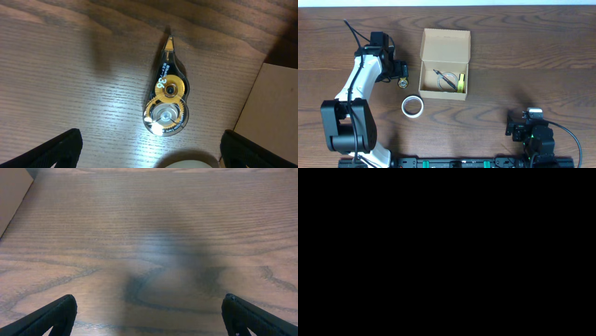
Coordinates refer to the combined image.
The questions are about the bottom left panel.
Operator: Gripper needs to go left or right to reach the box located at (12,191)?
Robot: Left.
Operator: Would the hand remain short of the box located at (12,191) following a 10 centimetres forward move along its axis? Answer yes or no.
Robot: Yes.
